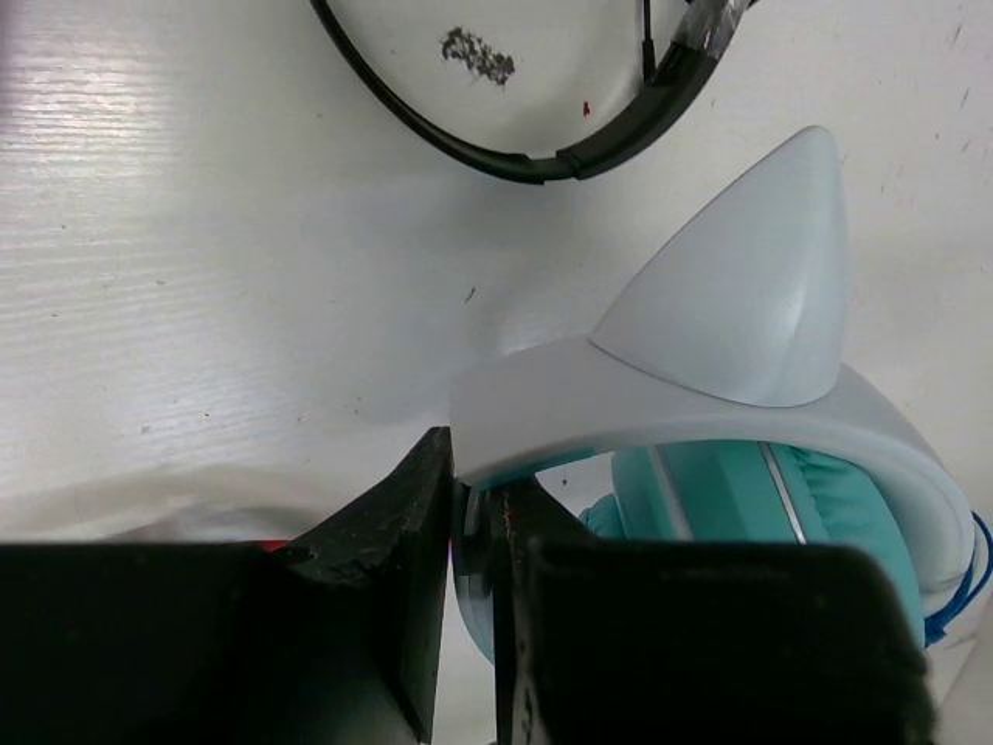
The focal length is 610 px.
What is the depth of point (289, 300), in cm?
22.3
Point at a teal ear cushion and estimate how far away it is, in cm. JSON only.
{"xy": [722, 480], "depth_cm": 12.5}
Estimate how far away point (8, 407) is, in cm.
20.0
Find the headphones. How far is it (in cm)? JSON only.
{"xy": [674, 81], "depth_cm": 21.6}
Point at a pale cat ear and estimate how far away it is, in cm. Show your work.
Location: (733, 317)
Edge pixels: (692, 219), (840, 360)
Size in pixels = √((840 − 692)² + (360 − 219)²) = 204 px
Real size ≈ 3.8 cm
Depth = focal length × real size / size in pixels = 610 × 3.8 / 204 = 11.4 cm
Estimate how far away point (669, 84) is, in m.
0.217
